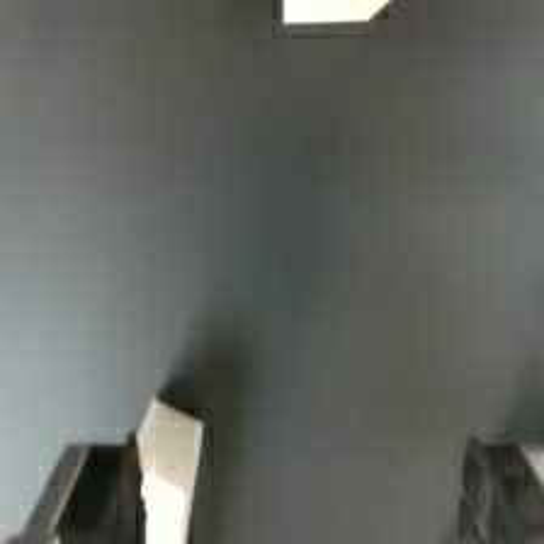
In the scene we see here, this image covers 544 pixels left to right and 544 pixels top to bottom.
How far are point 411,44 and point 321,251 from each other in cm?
5.3

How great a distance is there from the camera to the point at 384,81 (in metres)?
0.140

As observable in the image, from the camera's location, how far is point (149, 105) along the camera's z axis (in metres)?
0.143

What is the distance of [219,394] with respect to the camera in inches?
6.16

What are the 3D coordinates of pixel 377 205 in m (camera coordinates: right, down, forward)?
(0.039, -0.013, 0.146)

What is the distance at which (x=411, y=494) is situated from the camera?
160 millimetres

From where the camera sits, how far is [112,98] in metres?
0.143

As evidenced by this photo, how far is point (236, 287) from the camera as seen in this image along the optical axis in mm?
151

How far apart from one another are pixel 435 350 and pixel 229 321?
0.270ft

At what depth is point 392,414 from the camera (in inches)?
6.14

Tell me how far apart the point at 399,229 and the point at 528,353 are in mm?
59

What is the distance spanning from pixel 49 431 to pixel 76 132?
0.232 feet

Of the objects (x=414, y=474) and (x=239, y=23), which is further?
(x=414, y=474)

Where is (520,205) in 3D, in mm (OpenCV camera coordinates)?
(92, -13, 145)

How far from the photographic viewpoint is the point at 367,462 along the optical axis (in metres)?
0.159

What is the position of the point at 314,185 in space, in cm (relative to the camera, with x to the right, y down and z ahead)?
(1.5, -1.8, 14.6)

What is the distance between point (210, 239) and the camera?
0.489 ft

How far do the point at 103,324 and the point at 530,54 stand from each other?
6.72 inches
